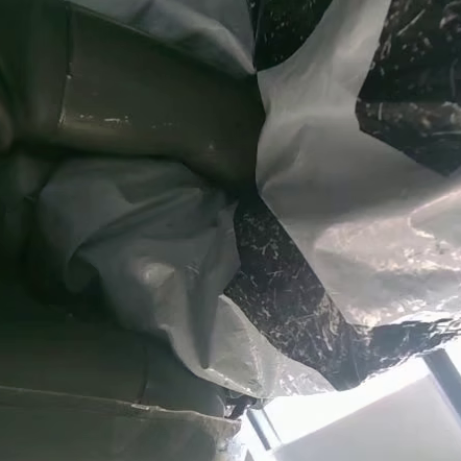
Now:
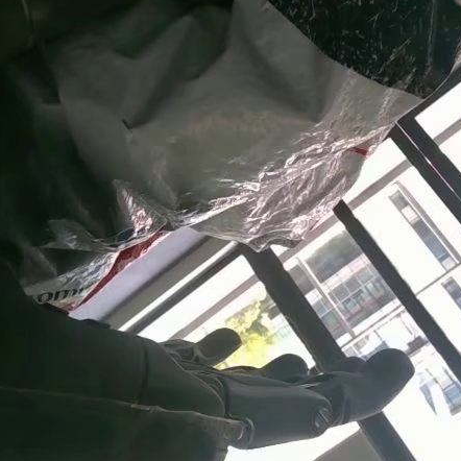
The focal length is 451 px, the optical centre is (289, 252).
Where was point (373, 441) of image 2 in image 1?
[441, 385]
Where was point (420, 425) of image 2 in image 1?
out of view
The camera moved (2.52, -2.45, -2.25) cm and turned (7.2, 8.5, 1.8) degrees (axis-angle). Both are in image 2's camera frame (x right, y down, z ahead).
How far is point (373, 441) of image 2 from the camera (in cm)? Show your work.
Match in image 1: (441, 385)
Lens distortion: small
Corrected for the turn = (441, 385) rotated by (-7.2, -8.5, -1.8) degrees = (379, 439)
Shift in x = 379 - 373 = 6 px, too small to triangulate
Depth ~ 268.2 cm
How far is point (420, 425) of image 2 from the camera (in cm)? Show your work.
Match in image 1: out of view, so can't triangulate
Depth ~ 273.4 cm
